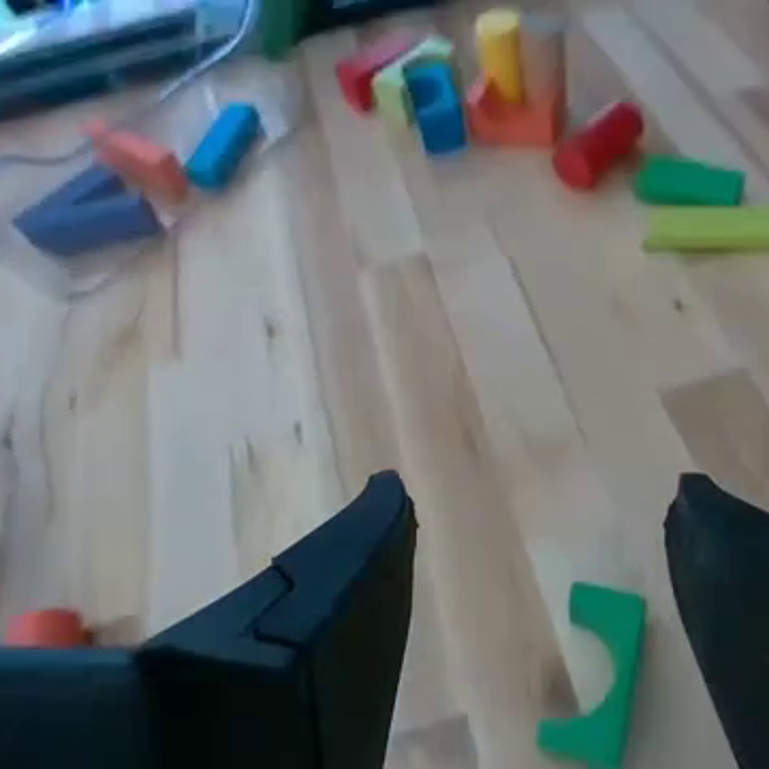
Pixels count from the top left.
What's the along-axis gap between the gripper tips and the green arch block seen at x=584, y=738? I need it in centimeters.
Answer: ~9.9 centimeters
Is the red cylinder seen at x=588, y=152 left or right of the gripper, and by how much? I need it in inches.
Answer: right: 2.3 inches
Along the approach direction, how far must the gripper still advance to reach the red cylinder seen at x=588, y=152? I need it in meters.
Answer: ~0.350 meters
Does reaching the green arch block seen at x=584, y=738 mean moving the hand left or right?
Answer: right
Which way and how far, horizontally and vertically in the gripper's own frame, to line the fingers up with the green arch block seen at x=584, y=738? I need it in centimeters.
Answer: right: 3.0 centimeters, then down: 15.2 centimeters
